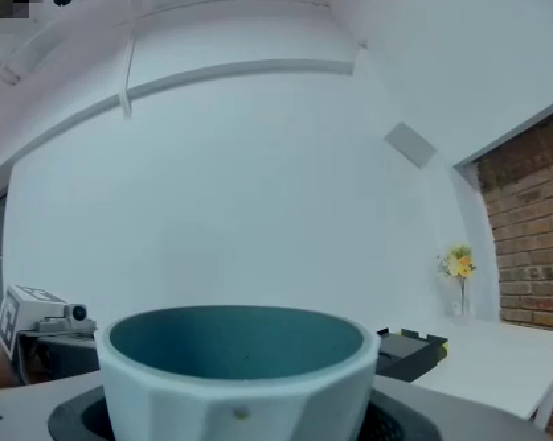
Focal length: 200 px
Quick check: how far is pixel 211,297 from pixel 84,172, in meters?
Around 0.836 meters.
Find how much deeper pixel 103,135 is than pixel 211,297 in this image. Measure in meters.
Roughly 0.122 meters farther from the camera.
For the log: distance between pixel 226,293 and pixel 386,197, in meters?
Roughly 0.740 meters in a straight line.
Of pixel 386,197 and pixel 351,291, which one is farther from the camera?
My answer is pixel 386,197.
Is pixel 84,172 less than 0.5 meters away from where the picture was taken? (Y/N)
N
So how far away from us is pixel 212,230 in this picture, in meters?
Pixel 212,230 sits about 0.682 meters away.
Give me the range from the camera to pixel 226,293. Measure in meters.
Approximately 0.630 meters.
